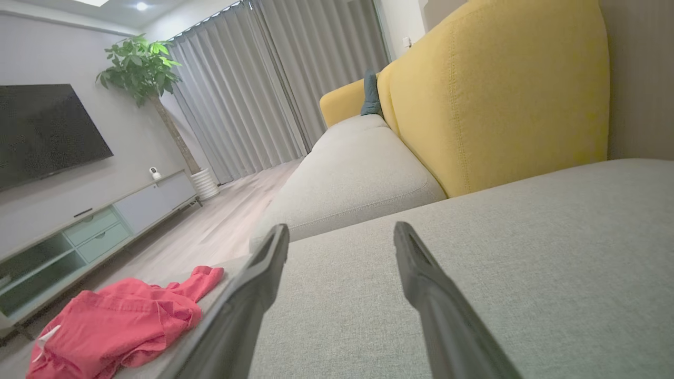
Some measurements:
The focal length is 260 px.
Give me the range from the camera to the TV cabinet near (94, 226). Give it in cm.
195.3 centimeters.

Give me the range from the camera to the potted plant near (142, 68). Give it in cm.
279.5 centimeters.

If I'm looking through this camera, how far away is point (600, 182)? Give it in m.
0.345 meters.

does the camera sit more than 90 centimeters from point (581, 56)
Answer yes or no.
No.

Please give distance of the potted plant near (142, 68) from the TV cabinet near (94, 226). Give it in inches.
75.6 inches.

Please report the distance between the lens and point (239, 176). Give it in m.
4.152 meters.

